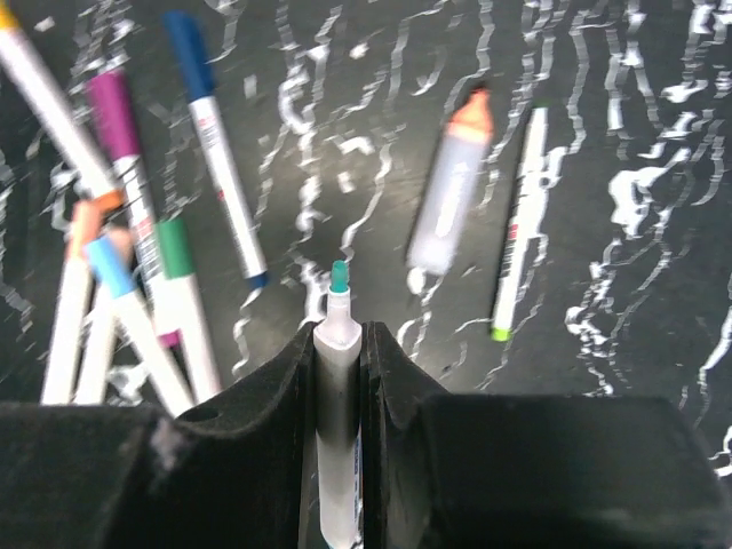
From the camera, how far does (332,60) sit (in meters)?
0.233

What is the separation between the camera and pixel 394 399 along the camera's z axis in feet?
0.264

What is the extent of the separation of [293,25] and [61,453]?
244mm

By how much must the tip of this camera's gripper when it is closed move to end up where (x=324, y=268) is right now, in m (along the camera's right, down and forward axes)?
(-0.016, -0.023, 0.101)

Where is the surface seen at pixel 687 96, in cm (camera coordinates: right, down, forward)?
(18.1, -10.3, 25.1)

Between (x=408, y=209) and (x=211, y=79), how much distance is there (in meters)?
0.123

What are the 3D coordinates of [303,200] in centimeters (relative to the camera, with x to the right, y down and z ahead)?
(-3.4, -4.2, 24.3)

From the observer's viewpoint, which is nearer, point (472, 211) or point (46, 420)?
point (46, 420)

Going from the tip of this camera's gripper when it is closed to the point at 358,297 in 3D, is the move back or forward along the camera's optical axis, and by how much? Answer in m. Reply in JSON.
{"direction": "forward", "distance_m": 0.105}

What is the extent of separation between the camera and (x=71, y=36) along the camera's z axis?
22.1cm

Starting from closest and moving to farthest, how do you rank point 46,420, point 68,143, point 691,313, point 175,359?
1. point 46,420
2. point 68,143
3. point 175,359
4. point 691,313

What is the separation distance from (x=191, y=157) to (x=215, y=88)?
0.037 meters

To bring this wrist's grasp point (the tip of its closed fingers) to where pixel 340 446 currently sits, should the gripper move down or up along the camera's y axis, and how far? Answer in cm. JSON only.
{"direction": "down", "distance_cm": 3.4}

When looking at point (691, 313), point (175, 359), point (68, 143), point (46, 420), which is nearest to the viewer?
point (46, 420)

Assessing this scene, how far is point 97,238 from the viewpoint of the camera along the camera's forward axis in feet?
0.721

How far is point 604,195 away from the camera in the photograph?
0.256 meters

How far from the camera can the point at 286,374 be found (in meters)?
0.095

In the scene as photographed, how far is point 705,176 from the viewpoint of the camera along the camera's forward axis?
25.9 cm

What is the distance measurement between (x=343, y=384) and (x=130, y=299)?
0.154 m

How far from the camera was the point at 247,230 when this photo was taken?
0.235 metres

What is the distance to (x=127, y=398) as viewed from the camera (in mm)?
253

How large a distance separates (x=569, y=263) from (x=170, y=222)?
0.222 metres

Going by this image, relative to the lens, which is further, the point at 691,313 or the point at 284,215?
the point at 691,313

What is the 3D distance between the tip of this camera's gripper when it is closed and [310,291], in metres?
0.106

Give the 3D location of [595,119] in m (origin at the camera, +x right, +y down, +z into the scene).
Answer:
(0.127, -0.089, 0.249)

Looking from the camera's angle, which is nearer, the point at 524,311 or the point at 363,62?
the point at 363,62

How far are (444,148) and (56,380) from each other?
0.789 ft
